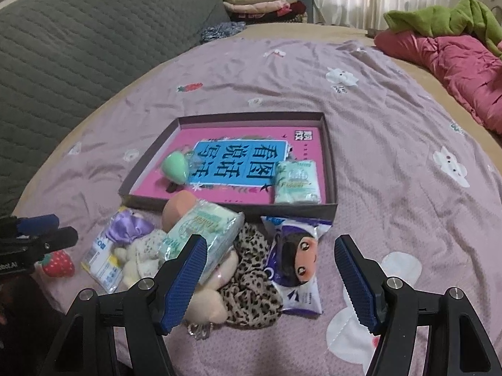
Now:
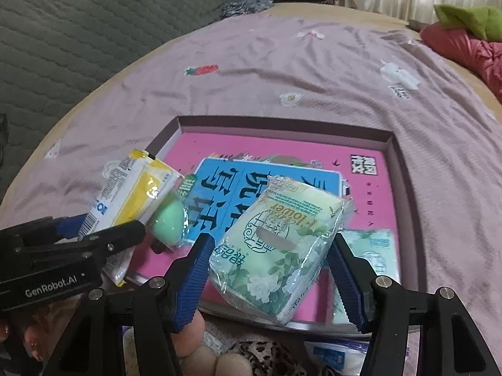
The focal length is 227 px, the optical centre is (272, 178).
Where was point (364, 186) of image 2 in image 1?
[302, 146]
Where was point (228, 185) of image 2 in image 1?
[215, 153]
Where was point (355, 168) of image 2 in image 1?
[297, 137]
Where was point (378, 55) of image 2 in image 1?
[328, 63]
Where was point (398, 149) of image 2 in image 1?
[326, 122]
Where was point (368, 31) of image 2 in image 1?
[325, 44]
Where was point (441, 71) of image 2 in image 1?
[382, 69]
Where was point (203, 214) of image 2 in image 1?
[199, 169]
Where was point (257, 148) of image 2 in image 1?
[233, 132]
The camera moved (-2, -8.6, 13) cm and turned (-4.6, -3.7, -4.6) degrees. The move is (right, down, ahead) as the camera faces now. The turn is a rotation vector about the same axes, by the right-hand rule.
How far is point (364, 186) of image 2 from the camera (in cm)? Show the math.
Match in image 1: (302, 146)
Lens distortion: too large to triangulate
Depth by eye ≈ 22.9 cm
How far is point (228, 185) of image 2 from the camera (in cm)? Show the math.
Match in image 1: (215, 153)
Lens distortion: small
With the camera's turn undone = (215, 153) rotated by (4.6, 3.7, 4.6) degrees = (233, 131)
Shift in y = 131 − 185 = -54 px
Pixels from centre = 131 − 178 = -47 px
Depth = (focal length × move down − pixels from centre × move ahead) / shift = (227 × (-8.6) − (-47) × 13) / (-54) = (-1952.2 − (-611)) / (-54) = -1341.2 / (-54) = 24.8 cm
